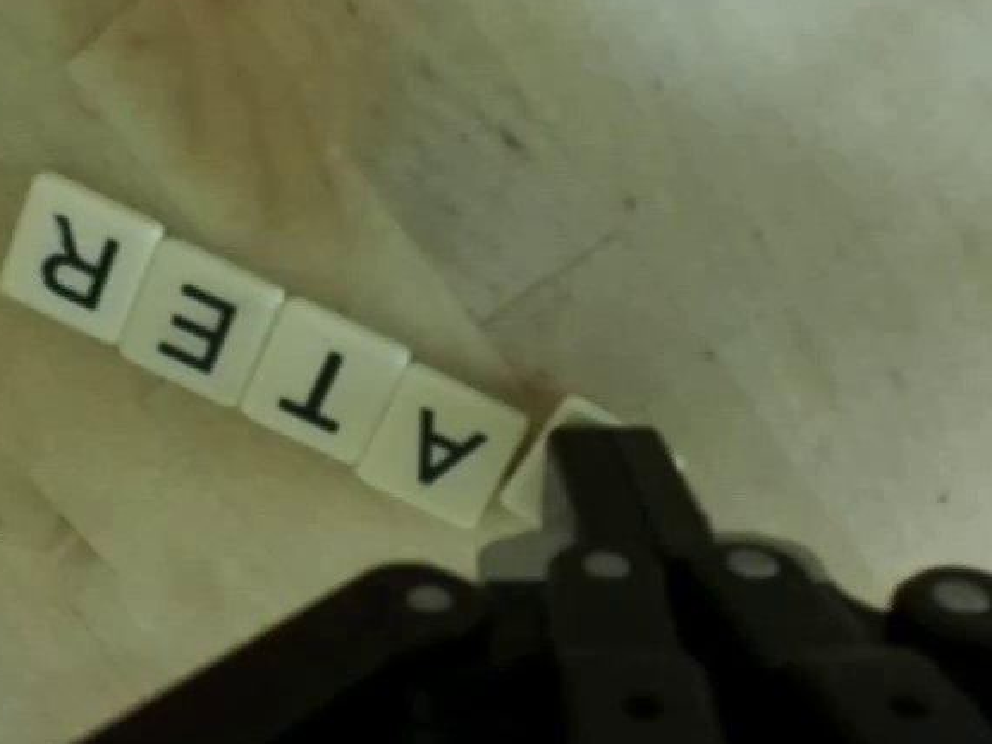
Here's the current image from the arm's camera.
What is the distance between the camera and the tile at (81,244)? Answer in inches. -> about 6.8 inches
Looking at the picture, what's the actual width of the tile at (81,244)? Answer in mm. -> about 19 millimetres
